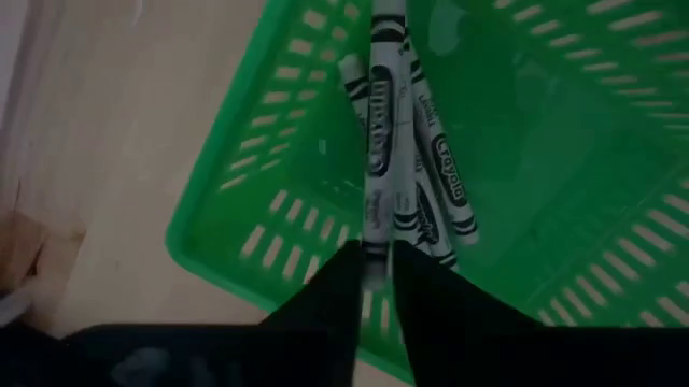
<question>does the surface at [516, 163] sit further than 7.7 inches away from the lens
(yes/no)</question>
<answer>no</answer>
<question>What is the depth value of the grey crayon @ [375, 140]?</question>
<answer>9.6 centimetres</answer>
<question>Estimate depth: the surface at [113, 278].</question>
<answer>17.0 centimetres</answer>
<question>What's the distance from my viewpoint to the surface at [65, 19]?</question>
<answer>12.6 centimetres</answer>
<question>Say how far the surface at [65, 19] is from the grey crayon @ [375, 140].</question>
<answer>12.4 centimetres</answer>
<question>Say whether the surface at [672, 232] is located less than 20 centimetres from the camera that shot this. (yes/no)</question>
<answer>yes</answer>
